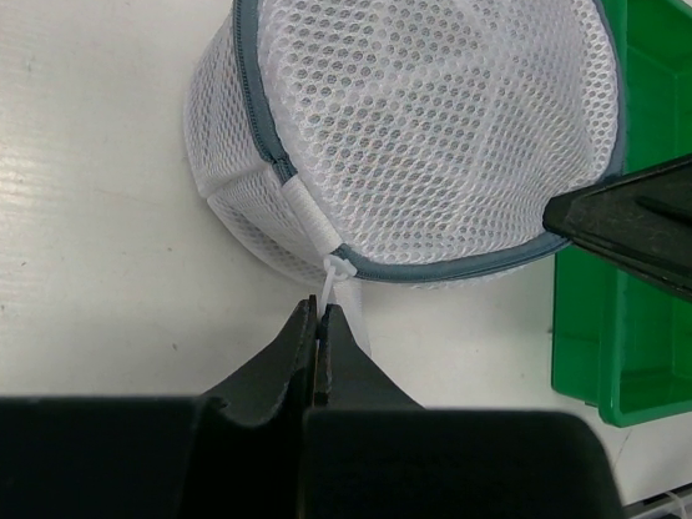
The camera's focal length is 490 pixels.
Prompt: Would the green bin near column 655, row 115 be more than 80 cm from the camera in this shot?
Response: no

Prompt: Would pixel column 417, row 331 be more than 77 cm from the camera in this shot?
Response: no

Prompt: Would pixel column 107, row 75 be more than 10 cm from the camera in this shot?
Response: yes

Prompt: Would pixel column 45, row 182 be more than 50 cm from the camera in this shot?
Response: no

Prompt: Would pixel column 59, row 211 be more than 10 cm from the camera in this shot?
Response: yes

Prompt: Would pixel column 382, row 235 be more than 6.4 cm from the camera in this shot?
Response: yes

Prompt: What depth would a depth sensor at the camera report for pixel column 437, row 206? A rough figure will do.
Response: 16 cm

